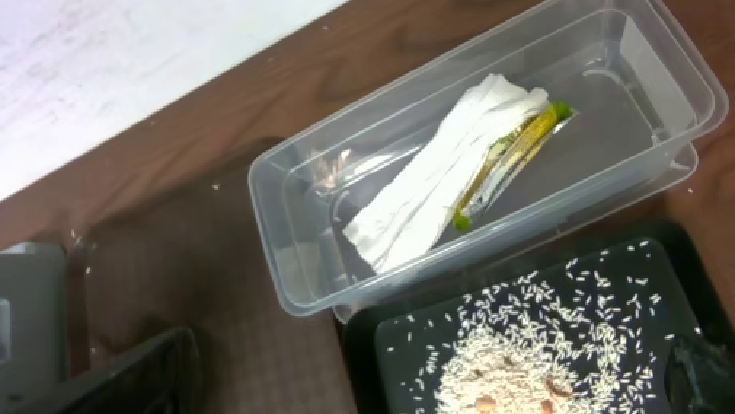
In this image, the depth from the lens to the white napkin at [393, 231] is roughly 0.408 meters.
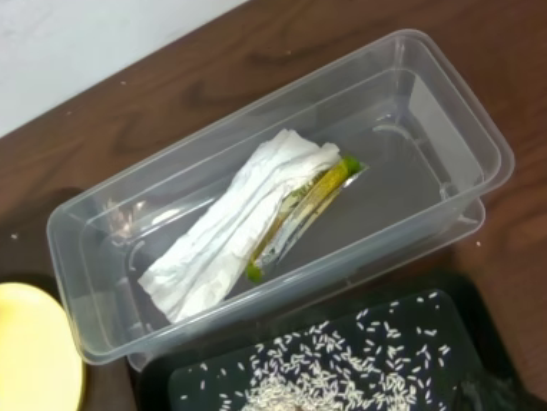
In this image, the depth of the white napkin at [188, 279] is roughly 0.409 meters.
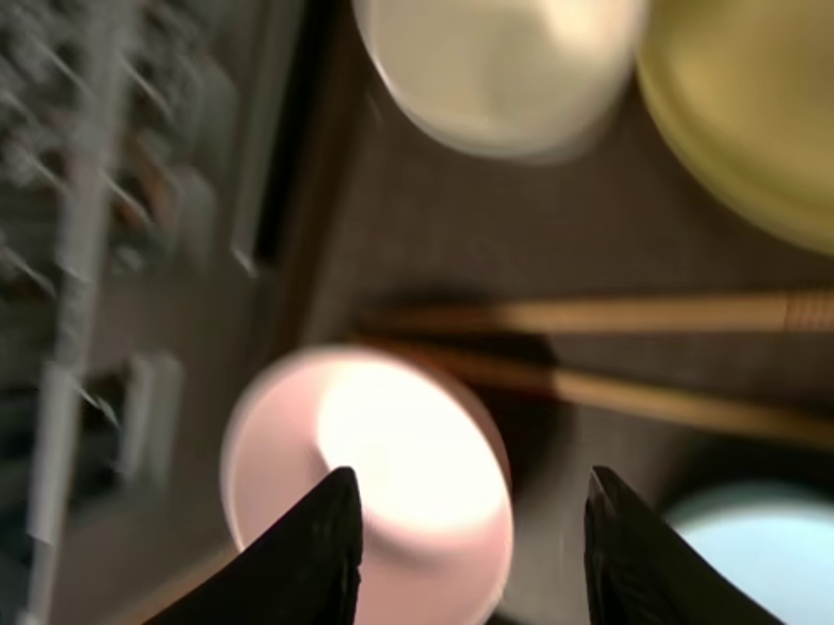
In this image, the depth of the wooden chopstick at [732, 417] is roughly 0.215 meters.
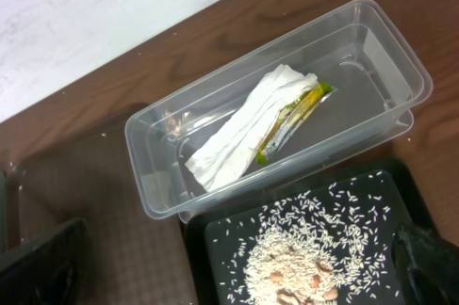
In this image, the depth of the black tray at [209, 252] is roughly 0.400 meters.
